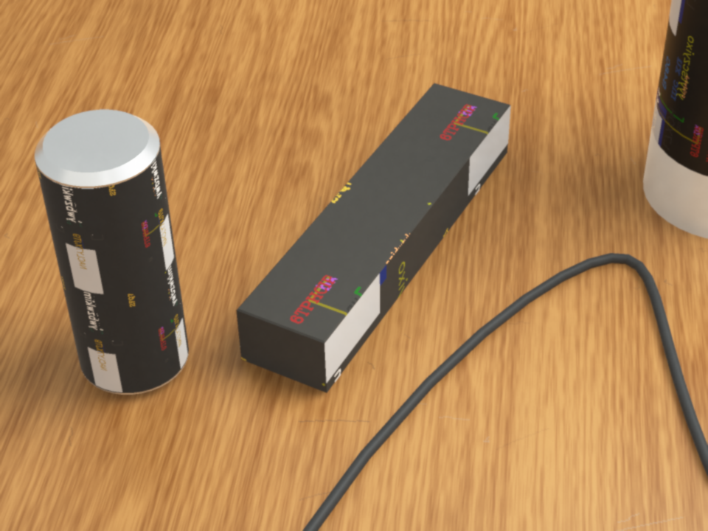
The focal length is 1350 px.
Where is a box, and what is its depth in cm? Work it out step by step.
Location: (372, 238)
Edge pixels: (332, 200), (421, 266)
Apparent size = √((421 − 332)² + (266 − 200)²) = 111 px
Real size ≈ 5.8 cm
Depth = focal length × real size ÷ apparent size = 1350 × 5.8 ÷ 111 = 70.5 cm
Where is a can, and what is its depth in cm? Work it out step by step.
Location: (114, 248)
Edge pixels: (58, 263), (173, 240)
Apparent size = √((173 − 58)² + (263 − 240)²) = 117 px
Real size ≈ 5.1 cm
Depth = focal length × real size ÷ apparent size = 1350 × 5.1 ÷ 117 = 58.8 cm
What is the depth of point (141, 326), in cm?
61.4
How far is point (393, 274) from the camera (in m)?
0.68
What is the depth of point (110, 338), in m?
0.62
